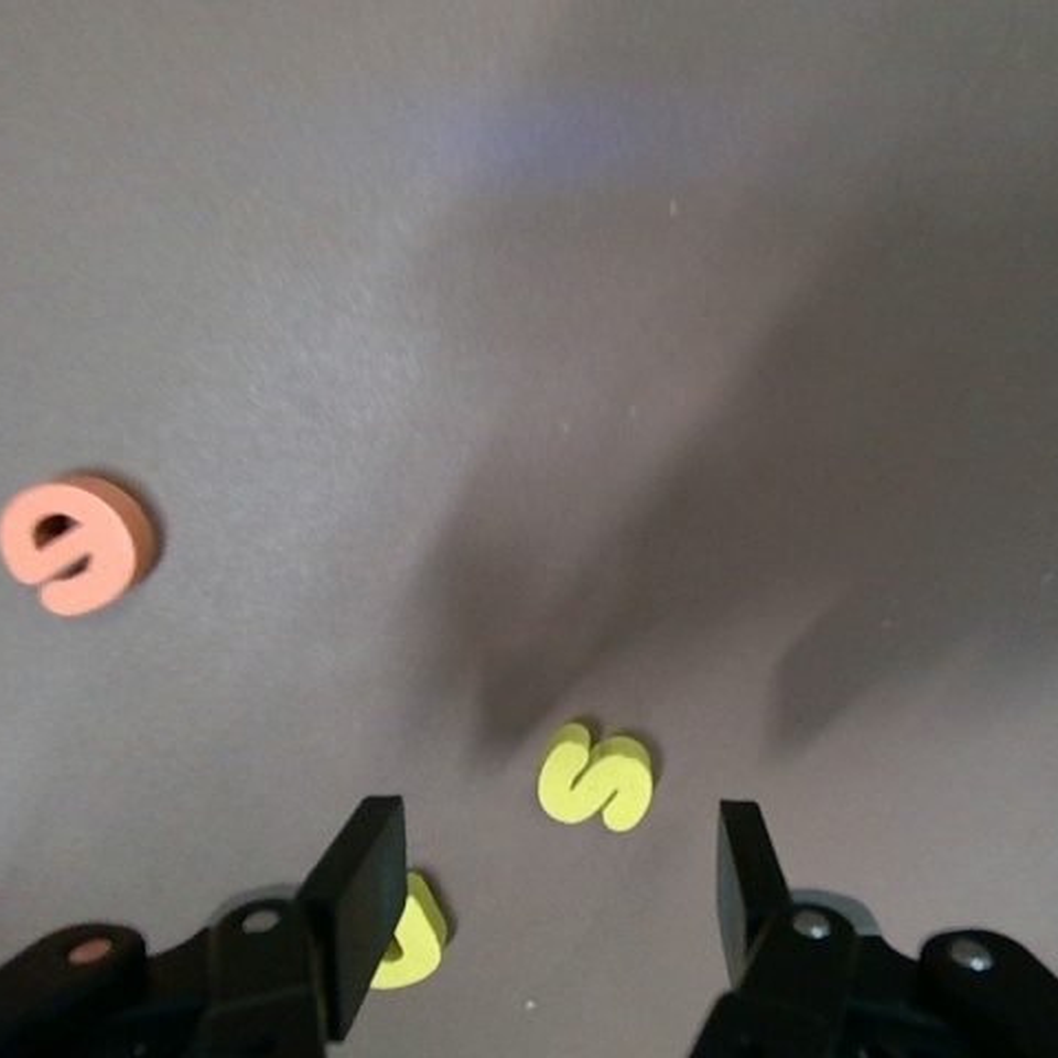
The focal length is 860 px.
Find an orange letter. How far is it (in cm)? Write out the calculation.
Location: (76, 541)
Edge pixels: (26, 490), (126, 590)
Apparent size = sqrt((126 - 26)^2 + (590 - 490)^2) = 141 px
Physical size ≈ 2.6 cm
Depth = focal length * physical size / apparent size = 860 * 2.6 / 141 = 15.9 cm
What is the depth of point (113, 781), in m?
0.19
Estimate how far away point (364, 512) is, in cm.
17.3
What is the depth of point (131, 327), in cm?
16.2
